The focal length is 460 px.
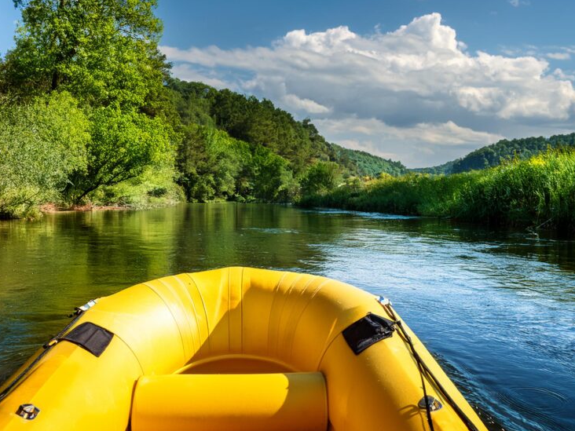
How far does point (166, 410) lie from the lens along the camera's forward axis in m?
2.20

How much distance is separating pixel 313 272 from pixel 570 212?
319 inches

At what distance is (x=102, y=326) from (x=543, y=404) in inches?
106

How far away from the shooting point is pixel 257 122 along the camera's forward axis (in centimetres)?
7610

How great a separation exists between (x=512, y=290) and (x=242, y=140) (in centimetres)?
7006

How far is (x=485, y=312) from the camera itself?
4.93 meters

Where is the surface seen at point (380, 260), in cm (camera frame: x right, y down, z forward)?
(173, 83, 852)

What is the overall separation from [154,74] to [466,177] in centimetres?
2394

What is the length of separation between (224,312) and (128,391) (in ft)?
2.68

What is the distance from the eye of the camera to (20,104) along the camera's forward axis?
19073mm

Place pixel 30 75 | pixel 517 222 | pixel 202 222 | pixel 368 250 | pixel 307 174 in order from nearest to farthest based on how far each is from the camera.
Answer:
pixel 368 250 → pixel 517 222 → pixel 202 222 → pixel 30 75 → pixel 307 174

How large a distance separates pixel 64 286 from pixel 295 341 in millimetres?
4480

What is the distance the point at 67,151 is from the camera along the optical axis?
1940 centimetres

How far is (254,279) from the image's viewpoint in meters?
3.10

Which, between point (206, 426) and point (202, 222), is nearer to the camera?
point (206, 426)

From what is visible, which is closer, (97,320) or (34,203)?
(97,320)

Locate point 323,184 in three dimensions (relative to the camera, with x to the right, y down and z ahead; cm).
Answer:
(315, -274, 4027)

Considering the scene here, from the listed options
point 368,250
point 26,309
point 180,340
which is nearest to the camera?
point 180,340

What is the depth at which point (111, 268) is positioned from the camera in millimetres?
7599

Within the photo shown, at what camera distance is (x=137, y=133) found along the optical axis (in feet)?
78.2

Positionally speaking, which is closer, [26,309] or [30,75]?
[26,309]

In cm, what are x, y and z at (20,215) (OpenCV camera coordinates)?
(-893, 0, 1598)

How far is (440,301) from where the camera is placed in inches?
214
